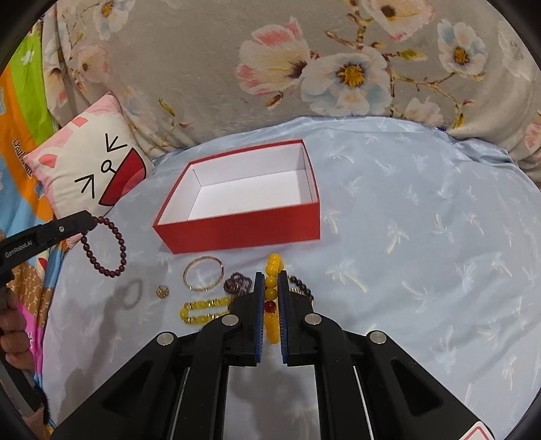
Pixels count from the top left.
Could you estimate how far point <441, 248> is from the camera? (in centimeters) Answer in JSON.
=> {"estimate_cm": 21.6}
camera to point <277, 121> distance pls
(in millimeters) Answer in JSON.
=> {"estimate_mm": 499}
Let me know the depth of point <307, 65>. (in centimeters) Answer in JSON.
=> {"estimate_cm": 35.6}
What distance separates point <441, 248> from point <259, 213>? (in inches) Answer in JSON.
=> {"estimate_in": 9.9}
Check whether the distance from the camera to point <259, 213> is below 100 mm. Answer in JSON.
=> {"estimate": false}
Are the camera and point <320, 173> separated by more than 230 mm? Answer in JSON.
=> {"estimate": true}
